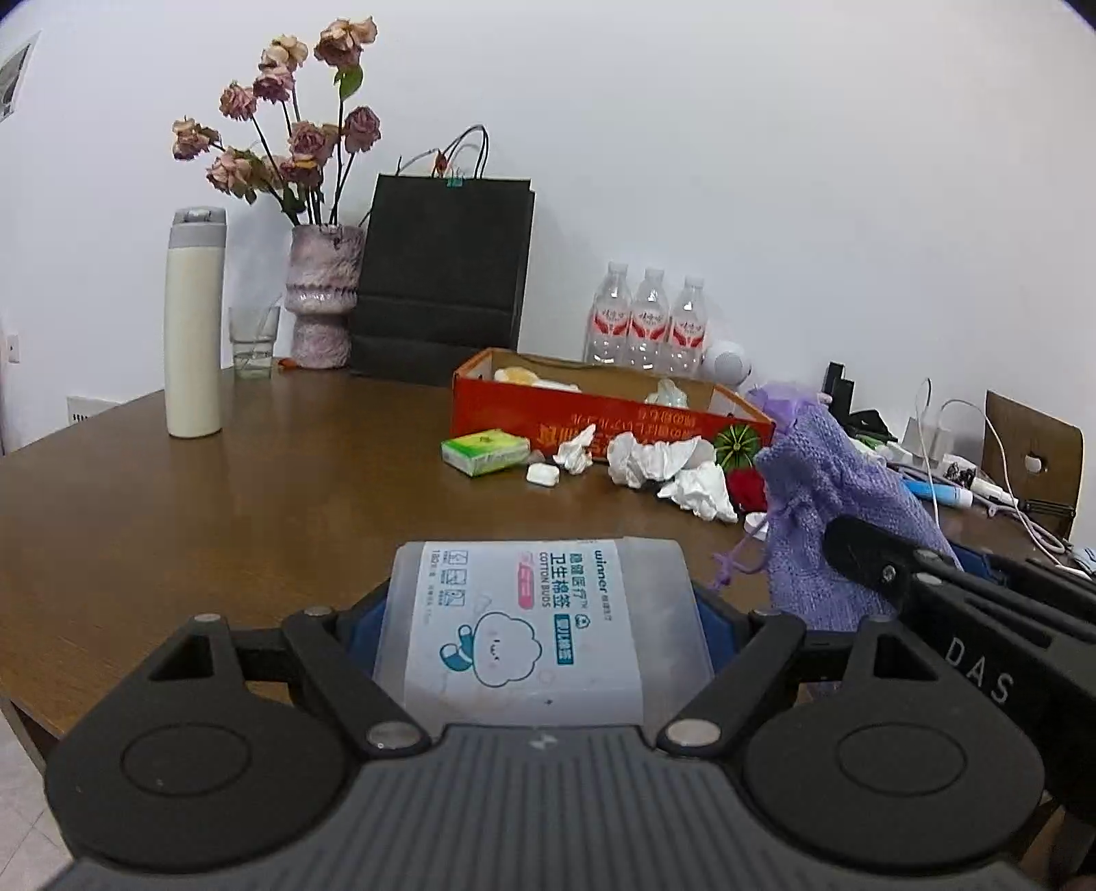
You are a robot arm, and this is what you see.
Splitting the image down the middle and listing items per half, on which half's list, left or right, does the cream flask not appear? right
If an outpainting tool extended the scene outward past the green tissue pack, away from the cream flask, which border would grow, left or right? right
